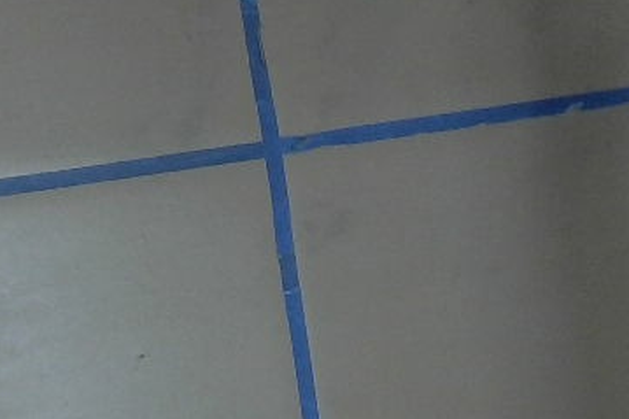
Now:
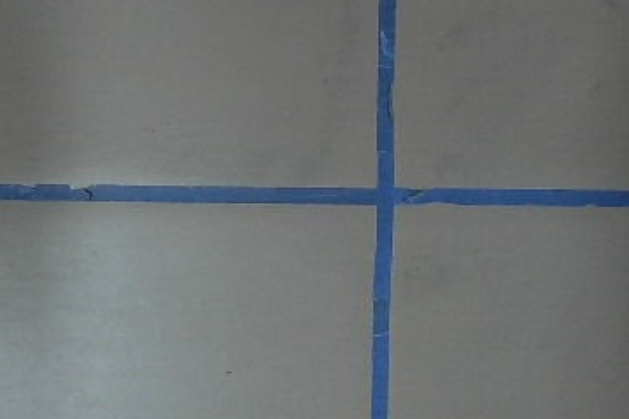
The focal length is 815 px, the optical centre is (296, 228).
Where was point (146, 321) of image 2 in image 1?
[46, 318]
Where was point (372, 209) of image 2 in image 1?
[261, 163]
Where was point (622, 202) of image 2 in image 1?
[513, 115]
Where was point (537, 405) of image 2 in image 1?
[461, 336]
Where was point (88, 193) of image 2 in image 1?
out of view
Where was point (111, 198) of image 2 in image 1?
out of view
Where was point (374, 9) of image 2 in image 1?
out of view
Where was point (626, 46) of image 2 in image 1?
out of view
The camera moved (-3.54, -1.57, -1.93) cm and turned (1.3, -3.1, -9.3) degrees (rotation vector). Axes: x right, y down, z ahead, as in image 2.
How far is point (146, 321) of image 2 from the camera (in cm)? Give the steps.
Same point in image 1: (46, 318)
Lens distortion: small
With the camera's turn undone = (46, 318) rotated by (-1.3, 3.1, 9.3) degrees = (80, 298)
Shift in x = 80 - 146 = -66 px
Pixels from centre = 80 - 296 = -216 px
Depth = (focal length * move right - pixels from centre * move ahead) / shift = (815 * (-3.54) - (-216) * (-1.93)) / (-66) = (-2885.1 - 416.88) / (-66) = -3301.98 / (-66) = 50.0 cm
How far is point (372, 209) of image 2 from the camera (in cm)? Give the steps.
Same point in image 1: (261, 163)
Lens distortion: small
With the camera's turn undone = (261, 163) rotated by (-1.3, 3.1, 9.3) degrees = (314, 180)
Shift in x = 314 - 372 = -58 px
Pixels from centre = 314 - 296 = 18 px
Depth = (focal length * move right - pixels from centre * move ahead) / shift = (815 * (-3.54) - 18 * (-1.93)) / (-58) = (-2885.1 - (-34.74)) / (-58) = -2850.36 / (-58) = 49.1 cm
